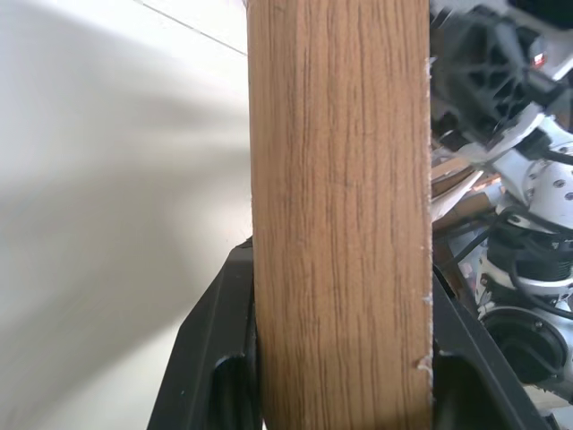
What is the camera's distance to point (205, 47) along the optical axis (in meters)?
0.32

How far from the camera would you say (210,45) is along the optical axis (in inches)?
12.92

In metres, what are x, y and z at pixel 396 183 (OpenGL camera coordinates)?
(0.017, 0.005, -0.056)

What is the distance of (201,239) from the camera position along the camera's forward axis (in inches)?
8.30

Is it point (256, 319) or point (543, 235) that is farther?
point (543, 235)

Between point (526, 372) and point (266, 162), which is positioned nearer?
point (266, 162)

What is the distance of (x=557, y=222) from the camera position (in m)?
0.23

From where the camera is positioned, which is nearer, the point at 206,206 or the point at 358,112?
the point at 358,112

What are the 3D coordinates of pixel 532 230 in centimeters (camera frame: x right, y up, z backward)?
(17.2, -1.0, -24.4)

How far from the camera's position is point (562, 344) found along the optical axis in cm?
24.4

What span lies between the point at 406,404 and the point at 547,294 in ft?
0.85

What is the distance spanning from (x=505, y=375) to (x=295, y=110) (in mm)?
54

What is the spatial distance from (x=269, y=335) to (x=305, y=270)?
0.01 metres

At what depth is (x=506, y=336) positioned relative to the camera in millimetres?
261

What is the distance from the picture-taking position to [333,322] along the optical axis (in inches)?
2.20

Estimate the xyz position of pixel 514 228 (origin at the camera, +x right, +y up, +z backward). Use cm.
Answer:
(16.6, -0.9, -25.5)

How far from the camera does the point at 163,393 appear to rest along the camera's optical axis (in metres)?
0.05

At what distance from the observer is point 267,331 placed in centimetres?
6.0

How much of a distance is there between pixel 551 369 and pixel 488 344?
25.3 centimetres

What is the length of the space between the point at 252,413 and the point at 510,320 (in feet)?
0.88

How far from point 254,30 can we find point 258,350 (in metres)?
0.06
